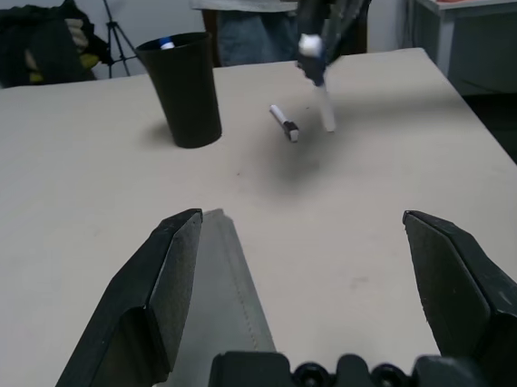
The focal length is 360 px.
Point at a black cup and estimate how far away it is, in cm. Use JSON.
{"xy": [180, 70], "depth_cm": 35.7}
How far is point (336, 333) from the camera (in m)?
0.193
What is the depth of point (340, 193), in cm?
30.1
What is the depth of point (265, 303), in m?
0.217
